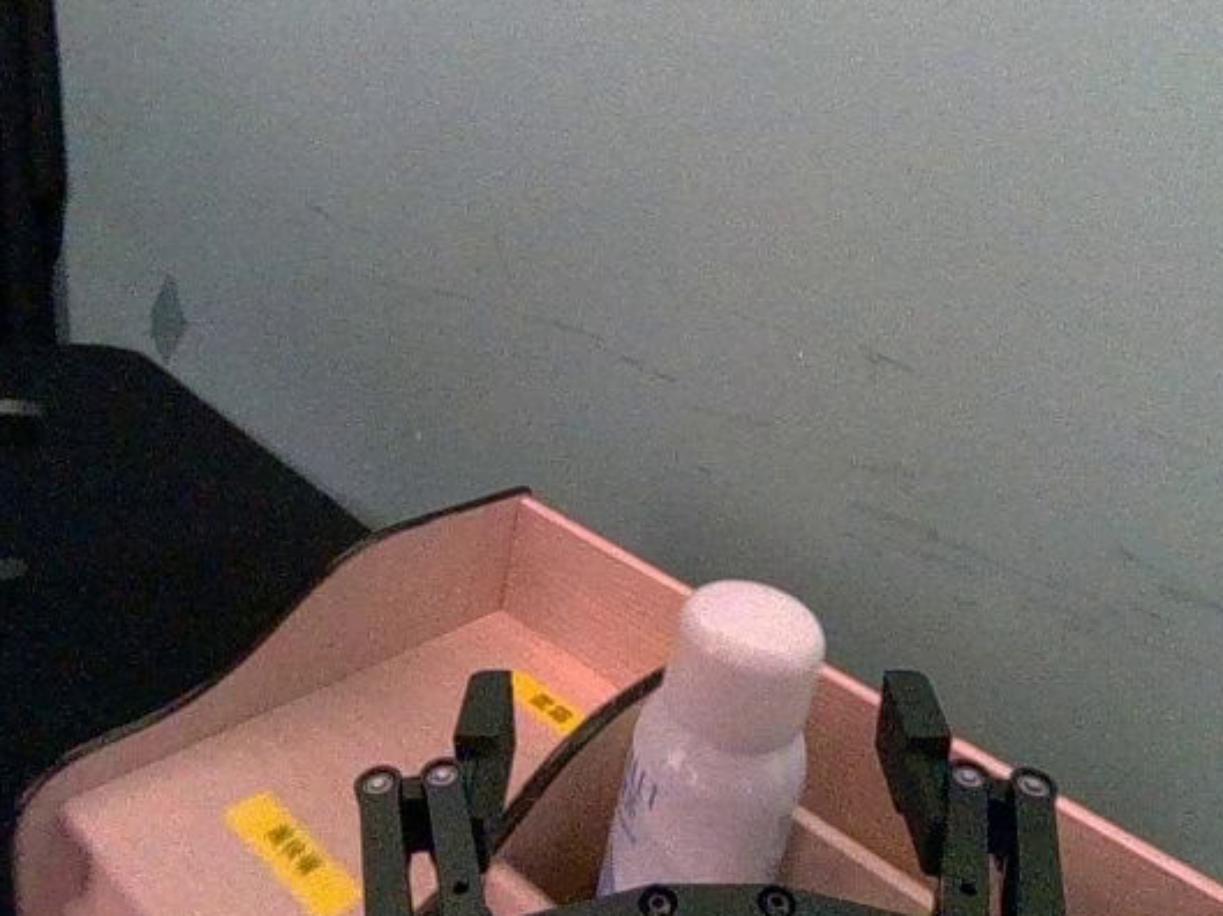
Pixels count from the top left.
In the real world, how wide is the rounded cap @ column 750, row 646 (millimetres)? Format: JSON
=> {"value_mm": 33}
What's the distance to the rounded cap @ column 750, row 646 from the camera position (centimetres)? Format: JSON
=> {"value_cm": 20.4}
